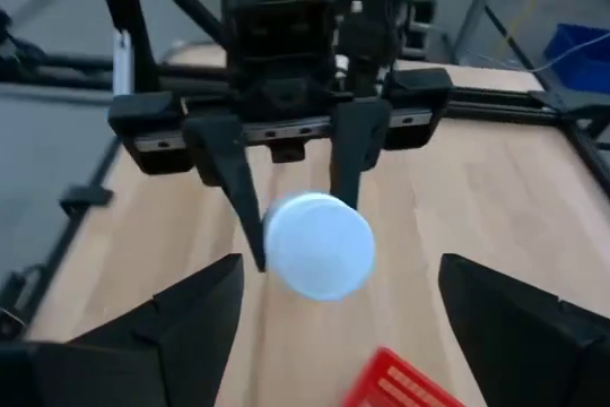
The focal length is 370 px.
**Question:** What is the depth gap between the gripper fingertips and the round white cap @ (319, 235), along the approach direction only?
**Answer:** 1.8 centimeters.

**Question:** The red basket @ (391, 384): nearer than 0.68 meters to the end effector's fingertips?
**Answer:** Yes.

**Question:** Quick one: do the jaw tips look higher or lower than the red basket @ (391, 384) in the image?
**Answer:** Higher.

